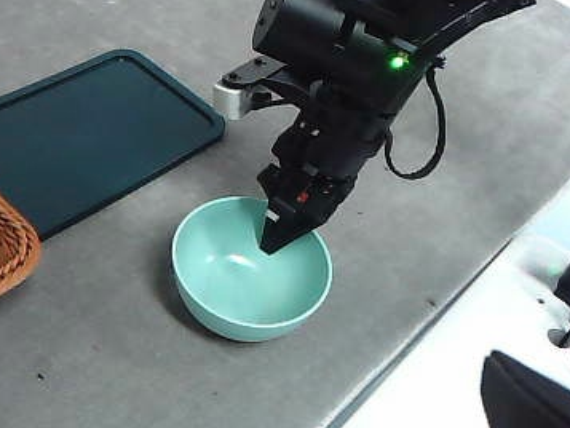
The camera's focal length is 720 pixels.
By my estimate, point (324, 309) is 593 mm from the camera.
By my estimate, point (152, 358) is 521 mm from the camera.
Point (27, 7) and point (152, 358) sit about 467 mm from each other.
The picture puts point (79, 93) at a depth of 698 mm.
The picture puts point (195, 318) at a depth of 554 mm.
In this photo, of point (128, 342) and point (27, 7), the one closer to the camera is point (128, 342).
